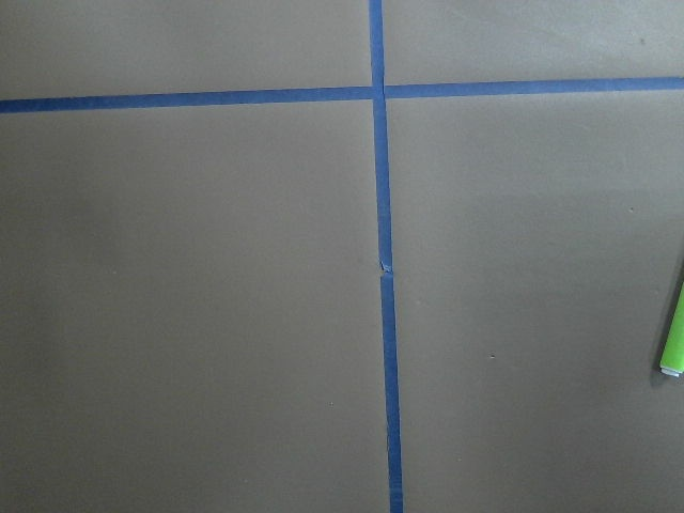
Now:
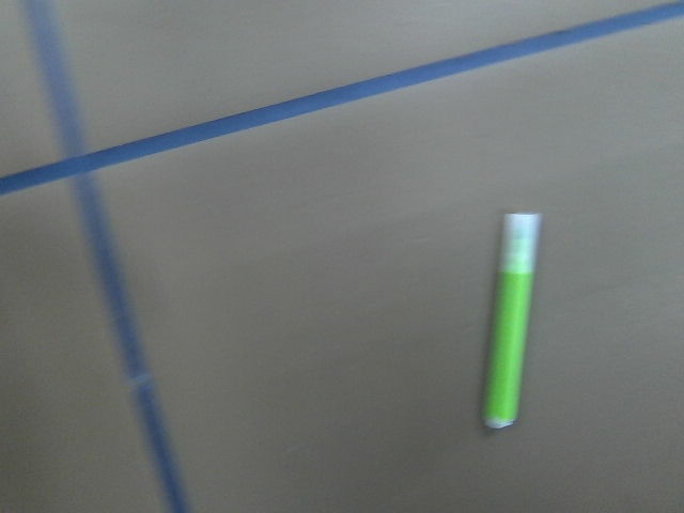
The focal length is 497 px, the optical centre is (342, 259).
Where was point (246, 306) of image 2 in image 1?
[483, 229]
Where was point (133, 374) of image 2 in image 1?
[382, 263]
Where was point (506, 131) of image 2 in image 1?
out of view
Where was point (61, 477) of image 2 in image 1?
[302, 335]
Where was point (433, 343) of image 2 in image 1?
[626, 295]
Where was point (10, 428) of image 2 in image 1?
[273, 285]
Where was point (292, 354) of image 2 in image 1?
[511, 277]
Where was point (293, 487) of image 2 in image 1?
[485, 391]
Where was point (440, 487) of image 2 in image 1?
[607, 421]
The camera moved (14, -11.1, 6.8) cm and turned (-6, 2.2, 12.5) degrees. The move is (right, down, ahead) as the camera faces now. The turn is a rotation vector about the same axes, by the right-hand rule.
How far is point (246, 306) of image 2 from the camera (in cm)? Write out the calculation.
Same point in image 1: (483, 229)
Lens distortion: small
Corrected for the turn = (483, 229) rotated by (6, -2.2, -12.5) degrees = (449, 149)
Shift in x = 449 - 246 = 203 px
Pixels from centre = 449 - 342 = 107 px
Depth = (focal length · move right - pixels from centre · move ahead) / shift = (497 · 14 - 107 · 6.8) / 203 = (6958 - 727.6) / 203 = 6230.4 / 203 = 30.7 cm
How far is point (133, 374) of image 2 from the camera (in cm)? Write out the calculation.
Same point in image 1: (382, 263)
Lens distortion: small
Corrected for the turn = (382, 263) rotated by (6, -2.2, -12.5) degrees = (357, 205)
Shift in x = 357 - 133 = 224 px
Pixels from centre = 357 - 342 = 15 px
Depth = (focal length · move right - pixels from centre · move ahead) / shift = (497 · 14 - 15 · 6.8) / 224 = (6958 - 102) / 224 = 6856 / 224 = 30.6 cm
